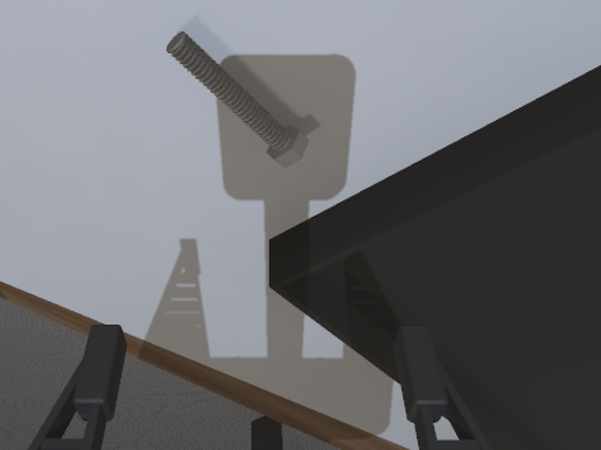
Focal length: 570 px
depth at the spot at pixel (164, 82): 6.9in
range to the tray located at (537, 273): 9.9in
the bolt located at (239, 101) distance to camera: 6.7in
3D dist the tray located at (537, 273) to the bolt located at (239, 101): 6.1in
